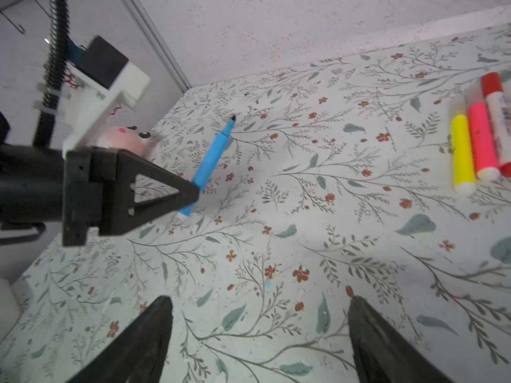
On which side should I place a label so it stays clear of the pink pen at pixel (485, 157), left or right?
Left
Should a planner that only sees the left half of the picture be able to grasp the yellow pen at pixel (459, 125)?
No
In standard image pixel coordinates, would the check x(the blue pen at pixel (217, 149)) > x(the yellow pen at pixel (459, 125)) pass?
No
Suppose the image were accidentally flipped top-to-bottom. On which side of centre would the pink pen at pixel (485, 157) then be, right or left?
Right
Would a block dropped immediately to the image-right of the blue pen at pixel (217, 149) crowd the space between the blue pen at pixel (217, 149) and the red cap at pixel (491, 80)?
Yes
